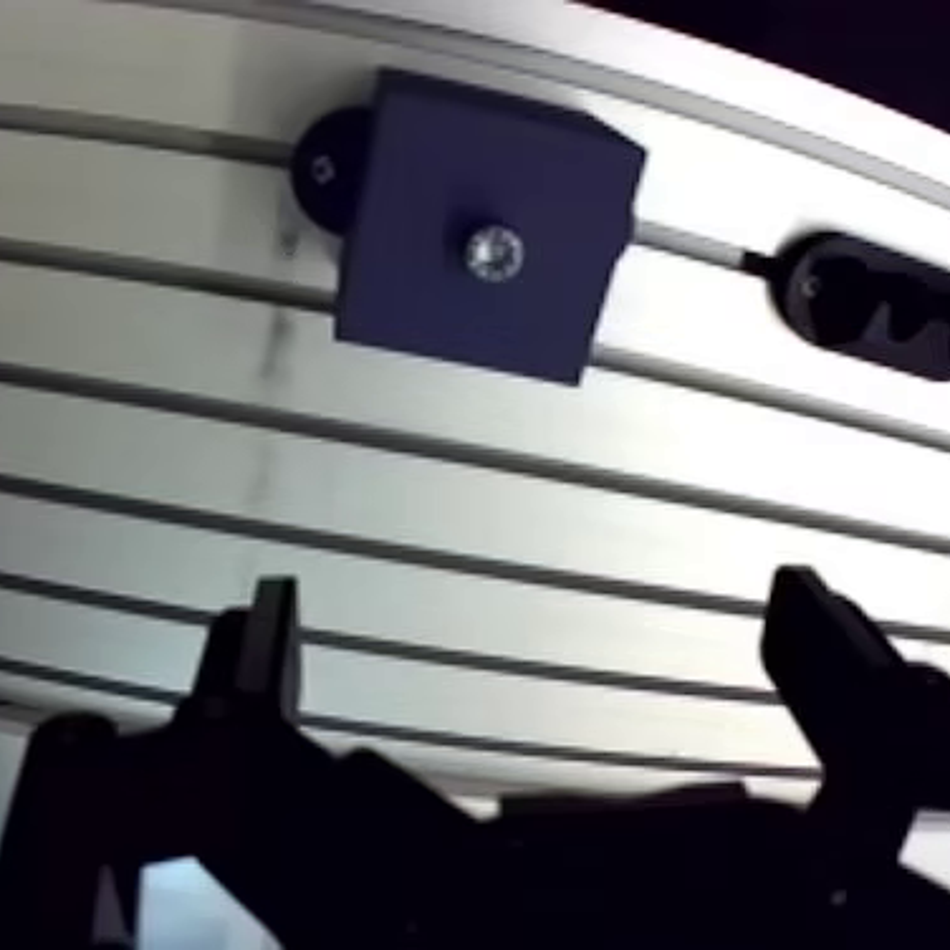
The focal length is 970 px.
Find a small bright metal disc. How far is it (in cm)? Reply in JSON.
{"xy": [493, 251], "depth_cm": 25.8}
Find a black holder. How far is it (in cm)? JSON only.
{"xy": [888, 304], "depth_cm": 30.8}
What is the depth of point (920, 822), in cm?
48.3
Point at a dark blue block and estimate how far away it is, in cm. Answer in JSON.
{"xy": [438, 155], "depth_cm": 24.9}
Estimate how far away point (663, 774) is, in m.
0.465
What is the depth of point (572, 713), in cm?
44.3
